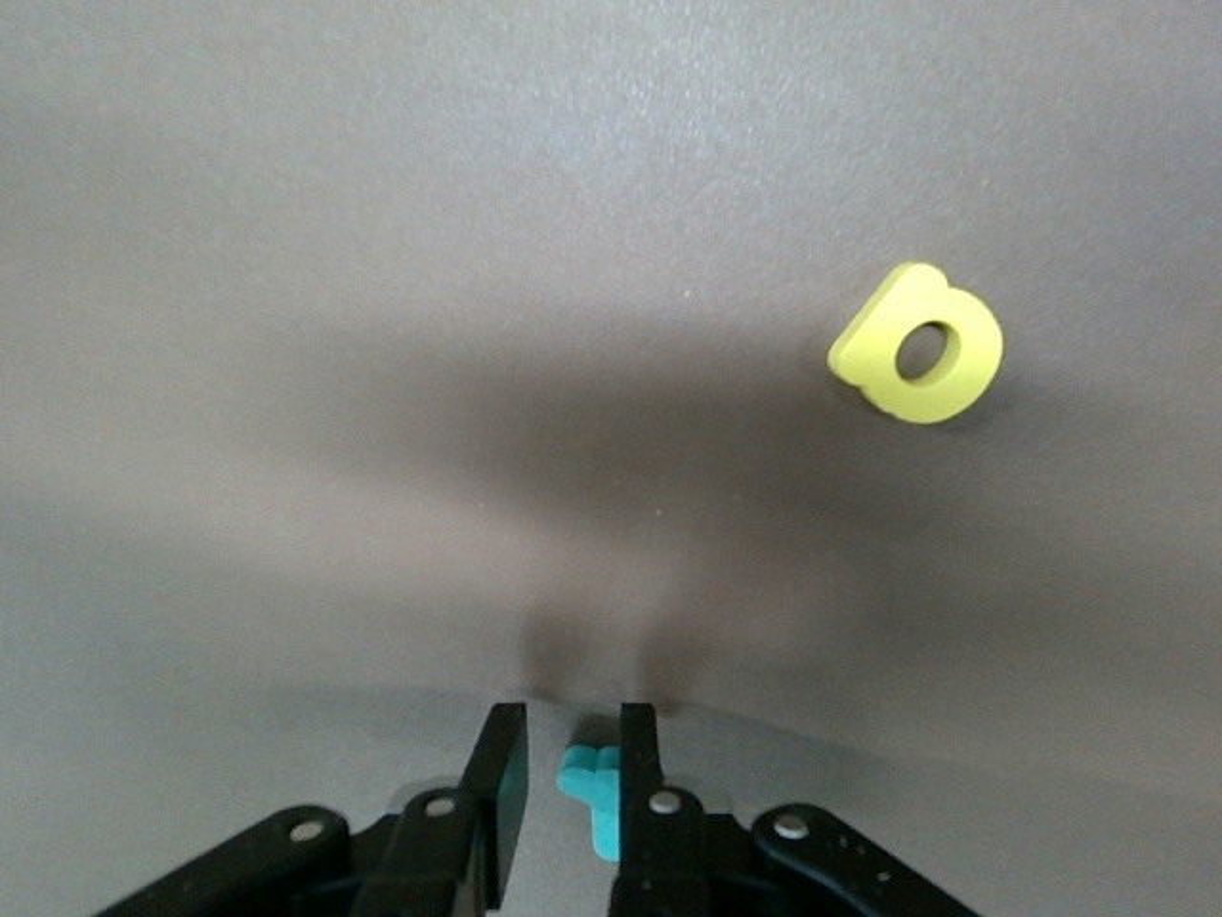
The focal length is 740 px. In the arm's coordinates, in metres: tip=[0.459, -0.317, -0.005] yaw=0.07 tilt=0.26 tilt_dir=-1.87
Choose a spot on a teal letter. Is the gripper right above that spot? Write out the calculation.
Teal letter: at (592, 793)
Spot straight below the gripper: (570, 746)
Gap right in the image: about 0.006 m
Gap up in the image: about -0.001 m
Image right, in the arm's axes = (cos(yaw), sin(yaw)) = (cos(0.07), sin(0.07)) = (0.998, 0.070)
Image up, in the arm's axes = (-sin(yaw), cos(yaw)) = (-0.070, 0.998)
Move = gap right * image right + gap up * image up = 0.006 * (0.998, 0.070) + (-0.001) * (-0.070, 0.998) = (0.006, -0.001) m
Target = tip + move = (0.459, -0.317) + (0.006, -0.001) = (0.465, -0.318) m
Length of the move = sqrt(0.006^2 + (-0.001)^2) = 0.006 m
Lined up (within 0.02 m)? 0.006 < 0.02, so yes
